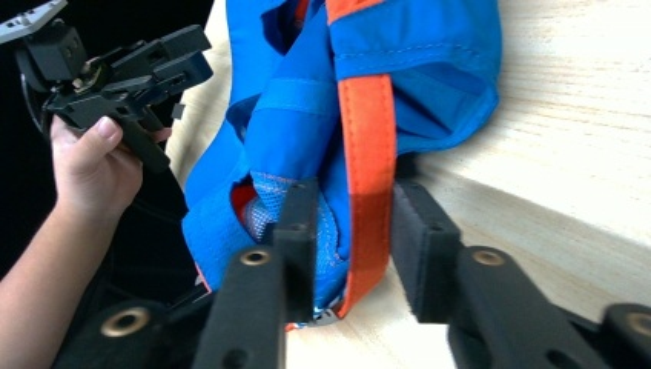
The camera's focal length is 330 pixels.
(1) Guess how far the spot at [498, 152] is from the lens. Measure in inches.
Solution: The spot at [498, 152] is at a depth of 4.1 in.
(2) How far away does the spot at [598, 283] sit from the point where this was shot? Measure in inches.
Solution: From the viewpoint of this photo, the spot at [598, 283] is 3.1 in away.
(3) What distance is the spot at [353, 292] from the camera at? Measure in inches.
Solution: The z-distance from the camera to the spot at [353, 292] is 4.2 in.
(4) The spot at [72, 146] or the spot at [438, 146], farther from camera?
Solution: For the spot at [72, 146] versus the spot at [438, 146], the deeper object is the spot at [72, 146].
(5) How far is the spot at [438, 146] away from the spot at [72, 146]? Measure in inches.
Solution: The distance of the spot at [438, 146] from the spot at [72, 146] is about 11.7 in.
